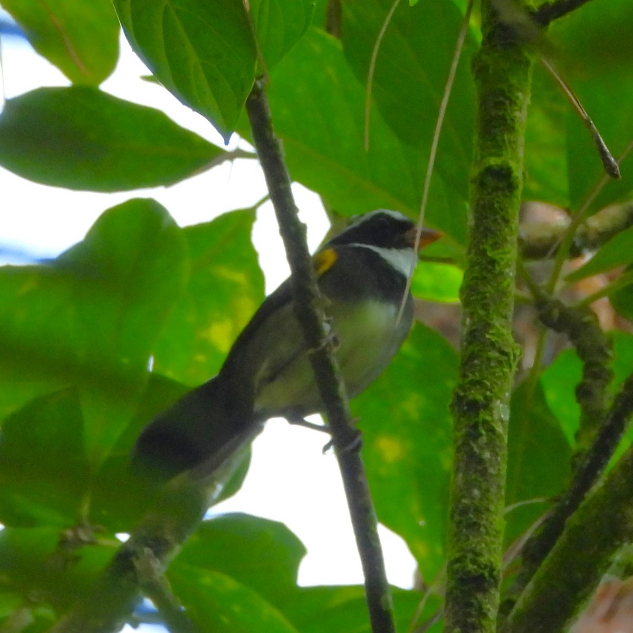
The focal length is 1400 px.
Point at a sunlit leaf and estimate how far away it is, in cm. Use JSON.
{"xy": [412, 444], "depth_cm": 60.0}
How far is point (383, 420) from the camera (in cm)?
61.1
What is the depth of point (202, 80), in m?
0.380
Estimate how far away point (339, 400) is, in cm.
47.8
